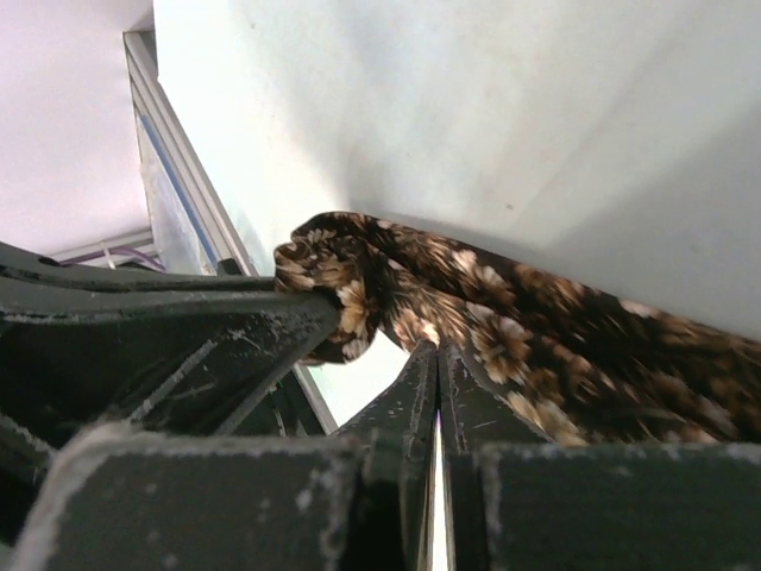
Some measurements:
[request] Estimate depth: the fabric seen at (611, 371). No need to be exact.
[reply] 12 centimetres
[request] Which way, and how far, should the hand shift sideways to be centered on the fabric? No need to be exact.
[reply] 4 centimetres right
